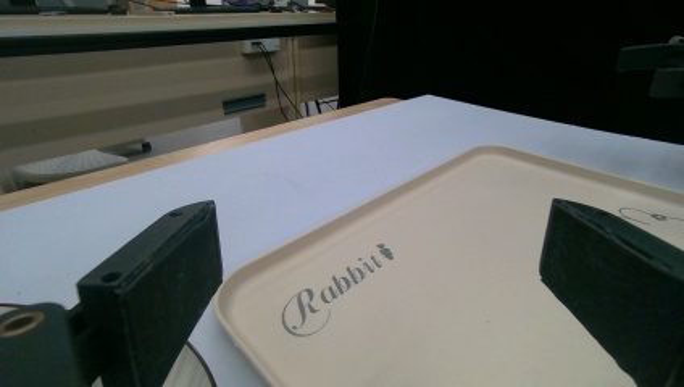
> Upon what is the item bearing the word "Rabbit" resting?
It is resting on a table with a white surface.
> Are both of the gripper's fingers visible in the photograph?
Yes, both of the gripper's fingers are visible.
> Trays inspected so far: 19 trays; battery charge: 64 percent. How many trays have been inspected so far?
19 trays.
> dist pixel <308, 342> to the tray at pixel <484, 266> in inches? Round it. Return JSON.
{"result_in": 5}
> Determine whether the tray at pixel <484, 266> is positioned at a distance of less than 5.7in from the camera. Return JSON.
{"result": false}
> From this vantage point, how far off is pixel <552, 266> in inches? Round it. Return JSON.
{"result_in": 4}
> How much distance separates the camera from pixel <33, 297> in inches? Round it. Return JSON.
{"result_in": 9}
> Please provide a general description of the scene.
The photograph shows an indoor workspace viewed from between two dark gripper fingers. A cream tray with printed lettering lies on a white surface, and part of a round object is visible at the lower left. In the background there are another bench, some cables and a large black area.
